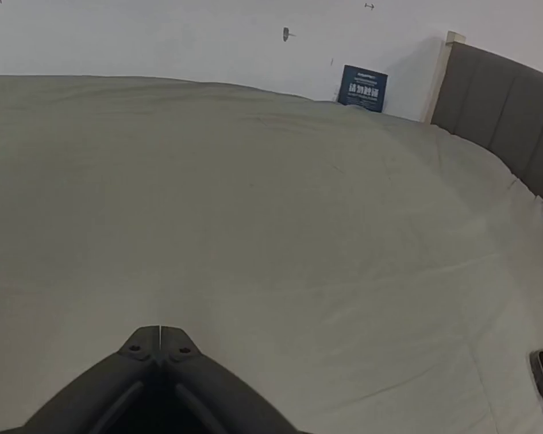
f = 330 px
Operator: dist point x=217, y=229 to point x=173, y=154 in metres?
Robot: 0.182 metres.
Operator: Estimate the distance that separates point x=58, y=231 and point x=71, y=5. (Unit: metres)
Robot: 0.896 metres.
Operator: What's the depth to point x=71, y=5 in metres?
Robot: 0.728 metres.
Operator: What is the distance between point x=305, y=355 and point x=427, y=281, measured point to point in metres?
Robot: 0.200 metres.
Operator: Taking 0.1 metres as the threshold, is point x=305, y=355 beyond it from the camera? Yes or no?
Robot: Yes.
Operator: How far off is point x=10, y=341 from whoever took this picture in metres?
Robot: 0.178 metres.
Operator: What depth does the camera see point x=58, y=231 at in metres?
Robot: 0.280 metres.
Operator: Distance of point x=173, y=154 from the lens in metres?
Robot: 0.471 metres.
